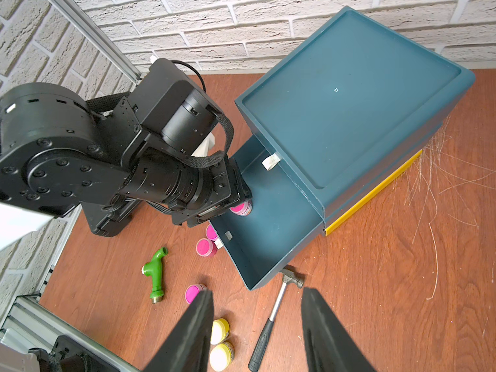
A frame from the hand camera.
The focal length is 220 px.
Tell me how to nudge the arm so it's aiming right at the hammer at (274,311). right: 0.028 m and down: 0.290 m
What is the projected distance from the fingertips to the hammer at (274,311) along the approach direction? 0.191 m
